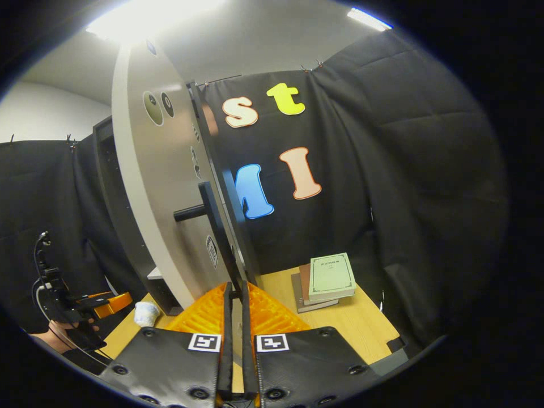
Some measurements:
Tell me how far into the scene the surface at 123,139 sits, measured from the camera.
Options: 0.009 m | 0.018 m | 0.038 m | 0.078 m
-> 0.078 m
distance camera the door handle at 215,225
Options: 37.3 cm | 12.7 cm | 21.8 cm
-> 12.7 cm
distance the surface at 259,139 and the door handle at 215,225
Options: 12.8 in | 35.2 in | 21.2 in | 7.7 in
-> 35.2 in
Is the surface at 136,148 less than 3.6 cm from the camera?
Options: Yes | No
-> No
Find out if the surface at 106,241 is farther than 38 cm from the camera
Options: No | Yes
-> Yes
